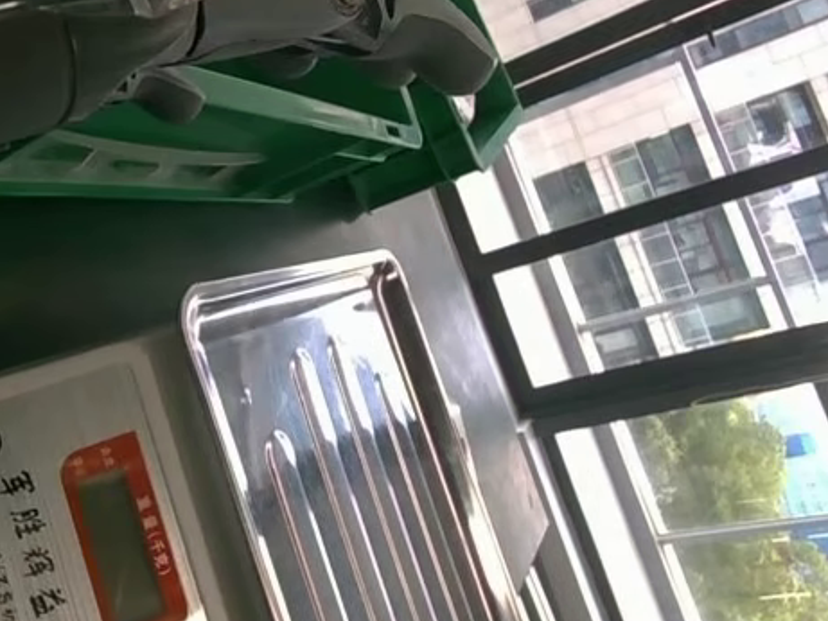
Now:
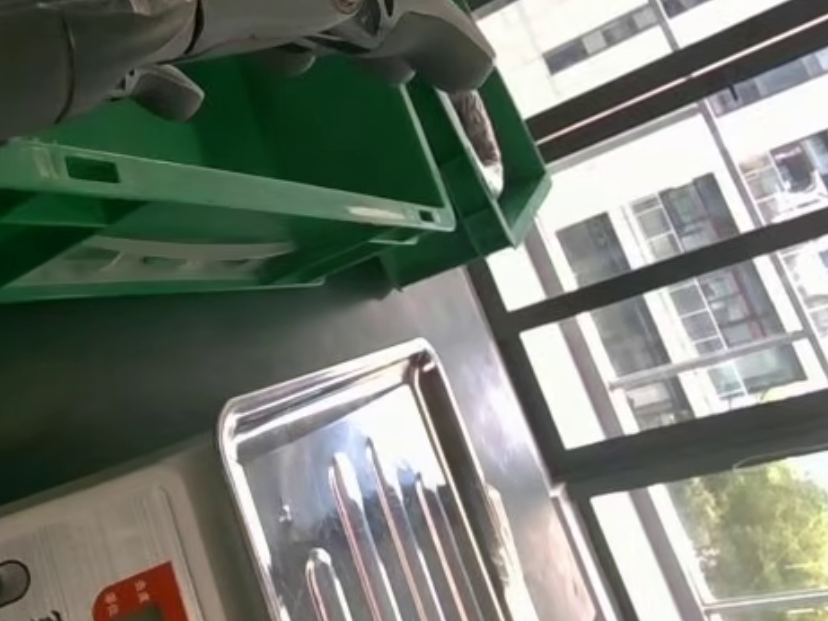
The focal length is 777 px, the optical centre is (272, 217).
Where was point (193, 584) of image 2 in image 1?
[156, 451]
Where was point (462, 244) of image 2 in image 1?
[430, 166]
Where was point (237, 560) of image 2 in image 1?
[198, 431]
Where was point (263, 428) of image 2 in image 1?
[226, 312]
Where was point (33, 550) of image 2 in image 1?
[3, 416]
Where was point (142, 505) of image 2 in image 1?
[109, 380]
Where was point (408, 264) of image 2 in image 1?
[379, 189]
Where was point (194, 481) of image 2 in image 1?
[160, 362]
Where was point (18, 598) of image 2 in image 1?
out of view
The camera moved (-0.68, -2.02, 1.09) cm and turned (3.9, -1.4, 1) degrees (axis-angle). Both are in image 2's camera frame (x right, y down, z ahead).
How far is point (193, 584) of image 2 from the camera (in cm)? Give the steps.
Same point in image 1: (156, 451)
Lens distortion: small
Without the rotation = (156, 451) rotated by (-3.9, 1.4, -1) degrees = (178, 511)
Shift in y = 511 − 584 = -73 px
Pixels from centre = 511 − 217 = 294 px
Depth = (focal length × move down − pixels from centre × move ahead) / shift = (777 × (-2.02) − 294 × 1.09) / (-73) = (-1569.54 − 320.46) / (-73) = -1890 / (-73) = 25.9 cm
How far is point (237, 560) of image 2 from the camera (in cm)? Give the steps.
Same point in image 1: (198, 431)
Lens distortion: small
Without the rotation = (198, 431) rotated by (-3.9, 1.4, -1) degrees = (220, 490)
Shift in y = 490 − 560 = -70 px
Pixels from centre = 490 − 217 = 273 px
Depth = (focal length × move down − pixels from centre × move ahead) / shift = (777 × (-2.02) − 273 × 1.09) / (-70) = (-1569.54 − 297.57) / (-70) = -1867.11 / (-70) = 26.7 cm
